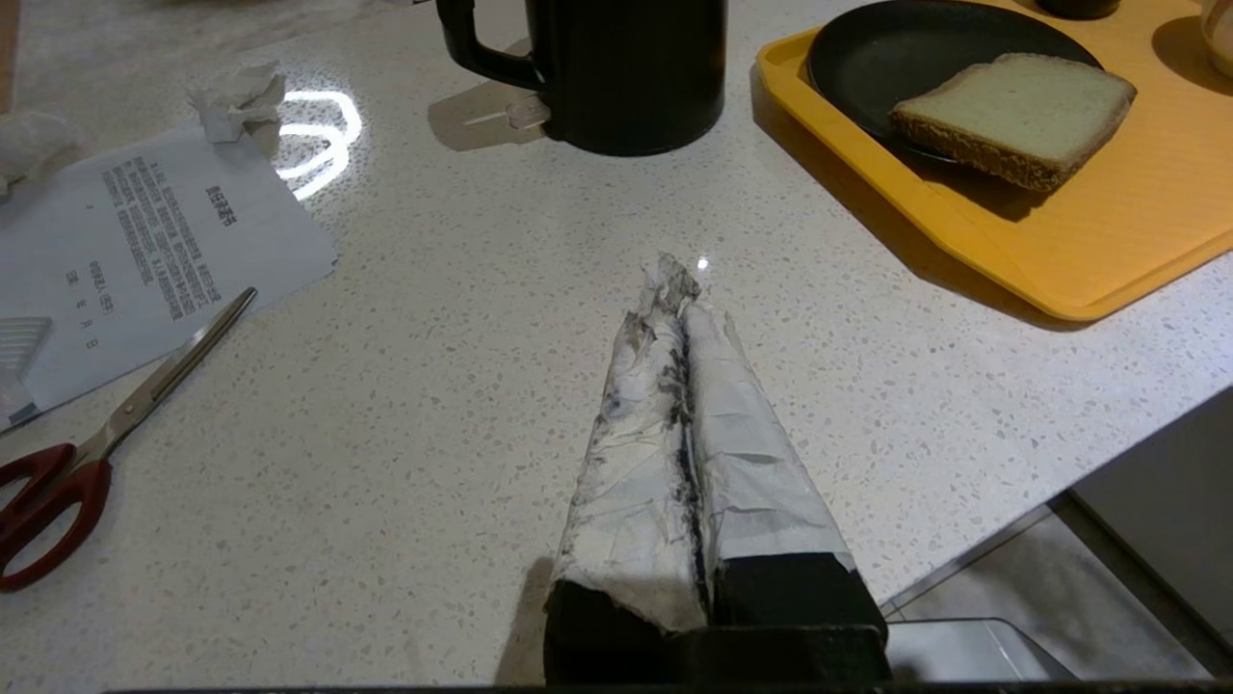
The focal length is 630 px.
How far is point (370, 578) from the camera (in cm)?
28.5
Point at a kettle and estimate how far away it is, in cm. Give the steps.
Pixel: (636, 73)
Edge pixels: (487, 78), (724, 78)
Size in the image = 724 - 487 = 237 px
Real size ≈ 16.1 cm
Depth = focal length · real size / size in the image = 630 · 16.1 / 237 = 42.8 cm
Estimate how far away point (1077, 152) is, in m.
0.366
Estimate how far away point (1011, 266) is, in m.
0.346
